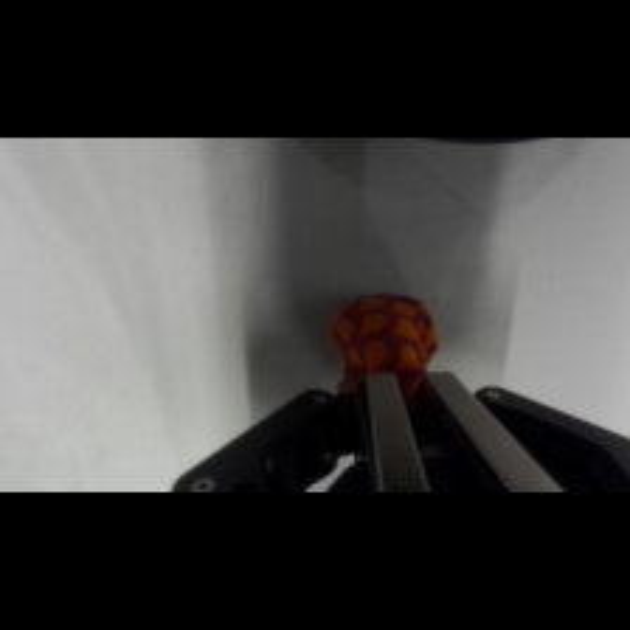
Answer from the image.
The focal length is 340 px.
range to the white table located at x=127, y=310 (cm) ... 16
viewer distance to the small speckled red-orange ball located at x=383, y=336 (cm) ... 13
greater camera distance (the point at x=46, y=409, the point at x=355, y=178) ... point at x=46, y=409
estimated depth of the point at x=566, y=243 (cm) ... 16
3D dist the point at x=46, y=409 to the white table located at x=127, y=310 (cm) ... 7
est. distance the point at x=448, y=350 to the small speckled red-orange ball located at x=383, y=336 (cm) ... 6
